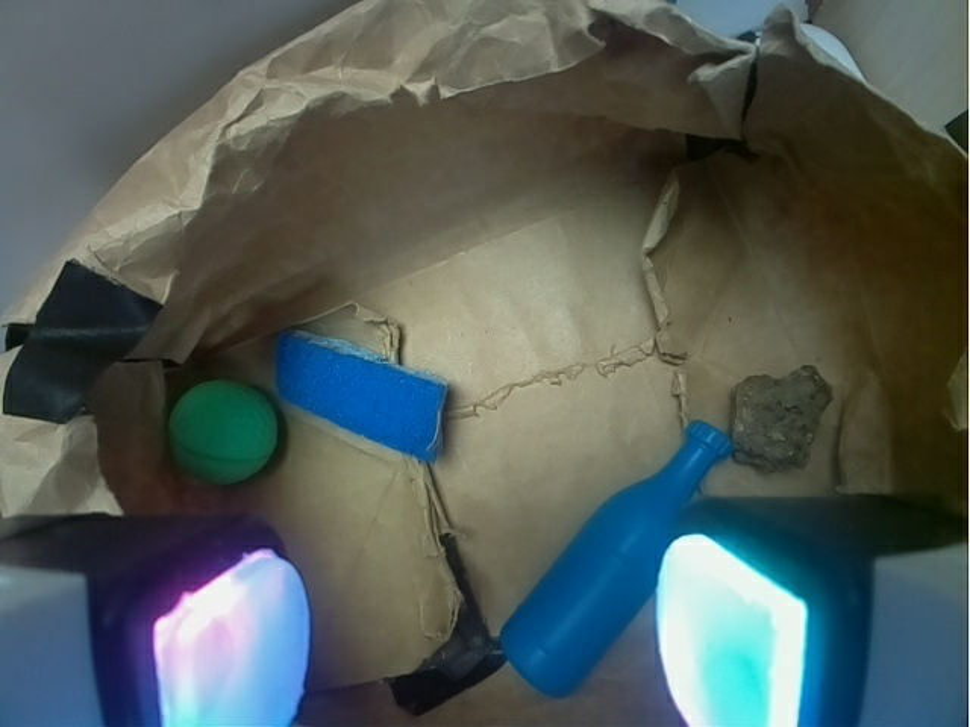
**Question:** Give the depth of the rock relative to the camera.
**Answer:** 17.1 centimetres

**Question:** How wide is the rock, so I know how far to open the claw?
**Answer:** 2.9 centimetres

